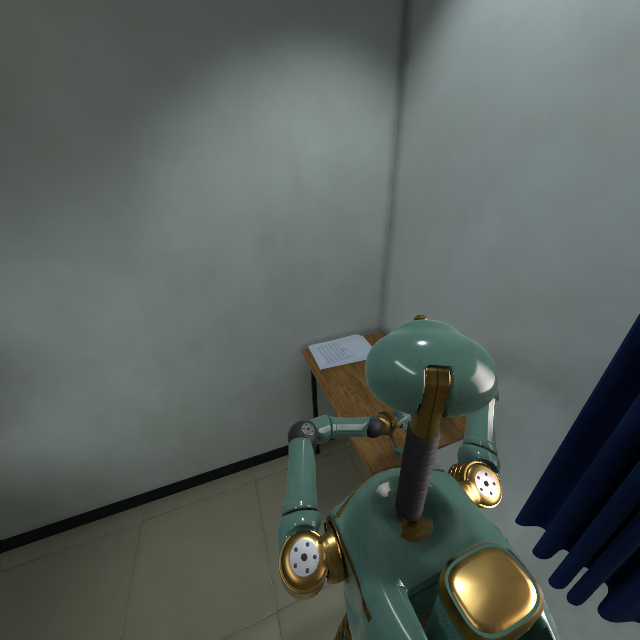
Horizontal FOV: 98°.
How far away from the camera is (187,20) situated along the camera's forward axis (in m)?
0.84

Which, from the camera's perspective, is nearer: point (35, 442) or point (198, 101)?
point (198, 101)

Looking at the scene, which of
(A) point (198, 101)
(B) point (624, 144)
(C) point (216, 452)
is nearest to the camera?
(B) point (624, 144)

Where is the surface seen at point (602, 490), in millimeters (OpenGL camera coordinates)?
(658, -397, -647)

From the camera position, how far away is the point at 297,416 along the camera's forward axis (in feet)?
5.61

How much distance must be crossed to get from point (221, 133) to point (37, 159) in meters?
0.56

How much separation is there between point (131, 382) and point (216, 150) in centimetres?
104.4

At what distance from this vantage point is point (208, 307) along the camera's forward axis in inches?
48.50

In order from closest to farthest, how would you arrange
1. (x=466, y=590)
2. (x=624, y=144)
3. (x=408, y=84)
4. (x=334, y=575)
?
(x=466, y=590) → (x=334, y=575) → (x=624, y=144) → (x=408, y=84)

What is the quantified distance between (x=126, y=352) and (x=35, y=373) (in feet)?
1.05

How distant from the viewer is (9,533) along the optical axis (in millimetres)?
1359

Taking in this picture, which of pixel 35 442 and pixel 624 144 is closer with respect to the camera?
pixel 624 144

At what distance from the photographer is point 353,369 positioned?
131.7cm

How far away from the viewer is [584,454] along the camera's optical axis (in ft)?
2.26

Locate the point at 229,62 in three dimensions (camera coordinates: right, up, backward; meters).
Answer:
(-0.298, 0.848, -0.914)

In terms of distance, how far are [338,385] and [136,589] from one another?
1.28 m

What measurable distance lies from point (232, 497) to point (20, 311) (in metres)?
1.33

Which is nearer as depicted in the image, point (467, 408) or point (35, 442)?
point (467, 408)

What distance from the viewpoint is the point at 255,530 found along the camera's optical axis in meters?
1.43

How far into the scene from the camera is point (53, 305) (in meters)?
1.03

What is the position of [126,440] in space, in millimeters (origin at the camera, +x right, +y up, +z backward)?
(-954, -594, -1368)

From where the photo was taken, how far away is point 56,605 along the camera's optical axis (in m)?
1.20

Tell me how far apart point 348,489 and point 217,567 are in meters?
0.73
